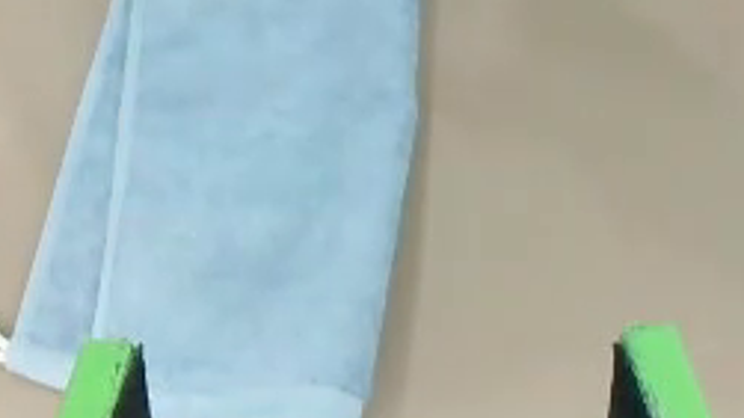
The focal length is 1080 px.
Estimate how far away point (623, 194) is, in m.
0.551
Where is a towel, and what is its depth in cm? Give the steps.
Pixel: (235, 137)
Endpoints: (84, 91), (414, 152)
Apparent span = √((414 − 84)² + (152 − 91)²) = 336 px
Real span ≈ 18.2 cm
Depth = focal length × real span / apparent span = 1080 × 18.2 / 336 = 58.5 cm
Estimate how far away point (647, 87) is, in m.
0.578
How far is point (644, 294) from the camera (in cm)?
52.7
